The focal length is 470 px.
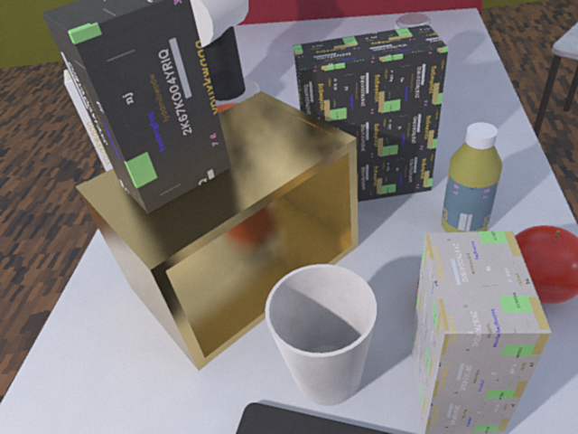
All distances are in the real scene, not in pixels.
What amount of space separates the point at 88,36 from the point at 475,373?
0.352 meters

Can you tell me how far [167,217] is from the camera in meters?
0.418

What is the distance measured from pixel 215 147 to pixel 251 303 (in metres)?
0.183

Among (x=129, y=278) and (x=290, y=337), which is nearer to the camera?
(x=290, y=337)

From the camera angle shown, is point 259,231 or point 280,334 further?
point 259,231

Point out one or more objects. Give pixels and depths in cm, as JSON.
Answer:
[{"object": "bottle", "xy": [472, 181], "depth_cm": 50.9}, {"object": "box", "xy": [144, 92], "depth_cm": 36.6}, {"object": "cup", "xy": [322, 325], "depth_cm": 46.5}]

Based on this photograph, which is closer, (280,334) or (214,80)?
(280,334)

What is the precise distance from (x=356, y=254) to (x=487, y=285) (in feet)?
0.841

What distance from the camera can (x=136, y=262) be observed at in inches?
16.16

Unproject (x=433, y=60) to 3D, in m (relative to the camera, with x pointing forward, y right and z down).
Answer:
(0.510, 0.155, -0.169)

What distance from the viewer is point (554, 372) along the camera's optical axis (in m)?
0.440

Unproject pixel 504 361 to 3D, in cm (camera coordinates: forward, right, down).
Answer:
(31.7, 14.4, 9.6)

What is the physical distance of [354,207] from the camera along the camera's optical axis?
1.744ft

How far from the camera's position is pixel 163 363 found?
0.494m

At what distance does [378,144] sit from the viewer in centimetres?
57.7

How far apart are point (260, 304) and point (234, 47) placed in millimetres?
446

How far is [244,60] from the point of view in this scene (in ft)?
3.277

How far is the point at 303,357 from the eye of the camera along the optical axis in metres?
0.362
